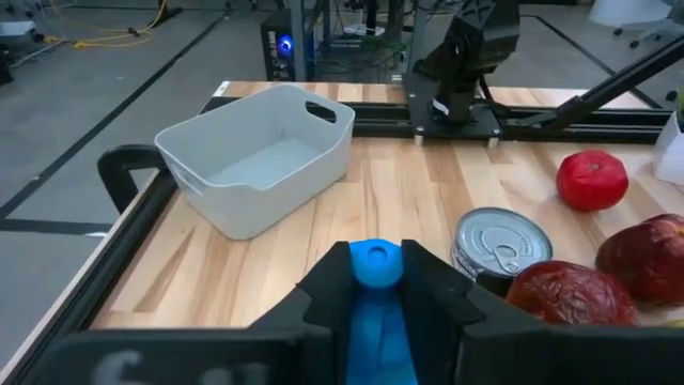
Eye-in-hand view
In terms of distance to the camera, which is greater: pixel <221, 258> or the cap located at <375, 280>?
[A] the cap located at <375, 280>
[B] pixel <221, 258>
B
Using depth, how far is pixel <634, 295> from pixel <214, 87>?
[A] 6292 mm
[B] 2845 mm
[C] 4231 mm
B
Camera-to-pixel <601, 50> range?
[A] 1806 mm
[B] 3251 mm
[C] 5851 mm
B
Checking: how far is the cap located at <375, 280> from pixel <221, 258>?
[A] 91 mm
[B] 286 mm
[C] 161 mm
B
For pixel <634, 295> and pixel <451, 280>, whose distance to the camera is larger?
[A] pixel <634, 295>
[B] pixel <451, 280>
A
